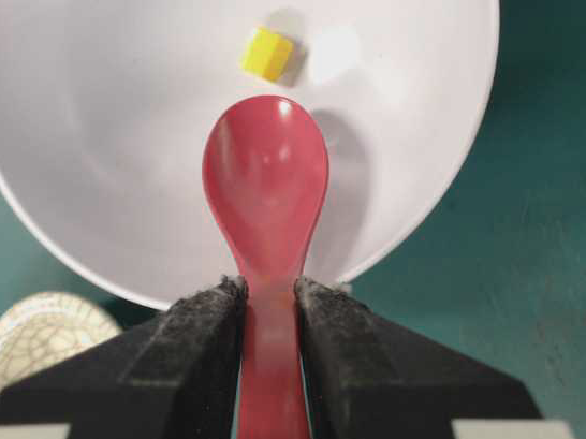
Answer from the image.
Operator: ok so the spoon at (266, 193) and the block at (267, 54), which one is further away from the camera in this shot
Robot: The block.
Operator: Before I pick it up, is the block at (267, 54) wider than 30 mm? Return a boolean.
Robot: False
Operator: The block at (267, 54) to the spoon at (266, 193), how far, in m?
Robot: 0.06 m.
